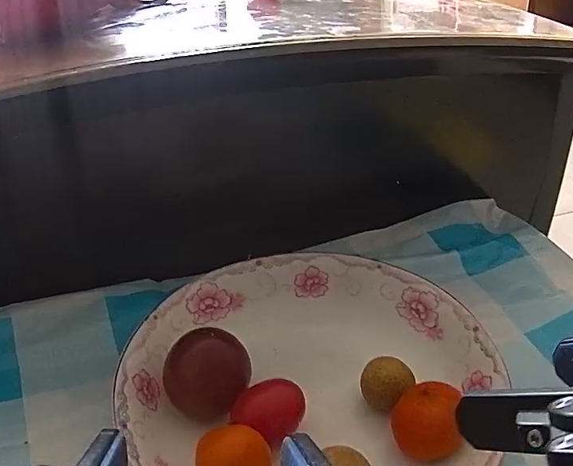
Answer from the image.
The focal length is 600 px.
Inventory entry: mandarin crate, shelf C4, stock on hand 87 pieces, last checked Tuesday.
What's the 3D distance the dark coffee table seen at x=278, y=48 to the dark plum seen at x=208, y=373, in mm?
168mm.

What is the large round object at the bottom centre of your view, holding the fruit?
A flower-patterned plate

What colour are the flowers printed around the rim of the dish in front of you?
Pink

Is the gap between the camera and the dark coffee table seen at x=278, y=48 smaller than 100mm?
No.

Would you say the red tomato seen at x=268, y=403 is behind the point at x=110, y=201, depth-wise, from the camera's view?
No.

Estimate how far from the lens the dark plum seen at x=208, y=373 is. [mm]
257mm.

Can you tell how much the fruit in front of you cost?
No, I can't tell its price

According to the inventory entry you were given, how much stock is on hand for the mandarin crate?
The entry lists 87 pieces on hand.

